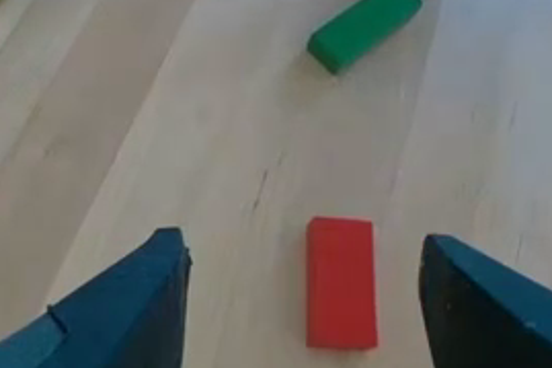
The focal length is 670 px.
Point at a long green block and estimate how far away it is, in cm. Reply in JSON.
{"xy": [362, 21], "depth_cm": 39.2}
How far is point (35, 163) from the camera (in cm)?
32.9
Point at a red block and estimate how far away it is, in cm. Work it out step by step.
Location: (339, 282)
Edges: (342, 218), (342, 350)
Size in the image = 350 - 218 = 132 px
Real size ≈ 6.4 cm
Distance from the camera = focal length · real size / size in the image = 670 · 6.4 / 132 = 32.5 cm
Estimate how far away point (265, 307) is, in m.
0.32
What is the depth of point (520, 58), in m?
0.42
